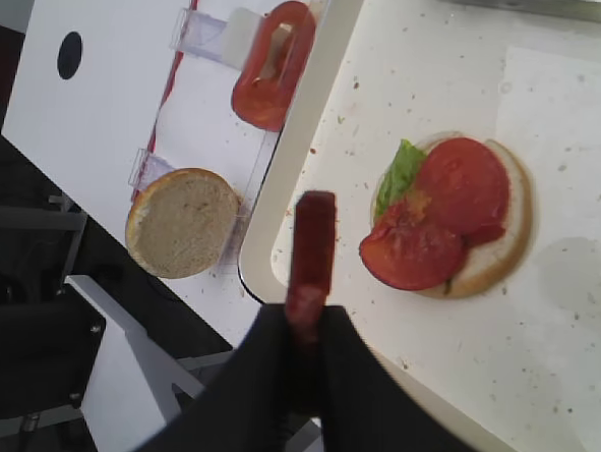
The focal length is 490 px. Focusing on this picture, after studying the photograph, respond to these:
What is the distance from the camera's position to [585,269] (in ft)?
0.79

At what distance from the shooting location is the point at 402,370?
0.976 feet

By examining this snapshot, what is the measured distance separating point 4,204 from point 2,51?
21.57 inches

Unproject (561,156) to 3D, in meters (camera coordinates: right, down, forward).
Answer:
(0.131, -0.035, 0.248)

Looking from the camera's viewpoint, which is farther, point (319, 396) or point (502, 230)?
point (502, 230)

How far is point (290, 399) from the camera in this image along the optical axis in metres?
0.08

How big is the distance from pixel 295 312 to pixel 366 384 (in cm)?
2.8

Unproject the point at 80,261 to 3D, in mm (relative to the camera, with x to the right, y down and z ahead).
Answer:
(-869, 138, 1994)

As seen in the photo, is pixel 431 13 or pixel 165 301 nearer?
pixel 431 13

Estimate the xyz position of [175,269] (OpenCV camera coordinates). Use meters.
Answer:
(-0.092, 0.032, 0.367)

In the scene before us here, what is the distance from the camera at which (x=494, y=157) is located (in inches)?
9.99

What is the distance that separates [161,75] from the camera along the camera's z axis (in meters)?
0.47

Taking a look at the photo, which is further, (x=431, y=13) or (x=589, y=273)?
(x=431, y=13)

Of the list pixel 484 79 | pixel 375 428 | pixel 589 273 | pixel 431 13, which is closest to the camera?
pixel 375 428

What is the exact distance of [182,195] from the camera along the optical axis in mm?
346

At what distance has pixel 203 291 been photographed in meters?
0.42

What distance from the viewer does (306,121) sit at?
34.2 centimetres

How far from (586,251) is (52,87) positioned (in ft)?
2.00

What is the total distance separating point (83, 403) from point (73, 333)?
73mm

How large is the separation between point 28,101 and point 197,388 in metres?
0.44

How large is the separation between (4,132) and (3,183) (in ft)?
4.51

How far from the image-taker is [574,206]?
0.800 feet

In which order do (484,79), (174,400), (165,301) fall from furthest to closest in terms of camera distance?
(165,301) > (174,400) > (484,79)
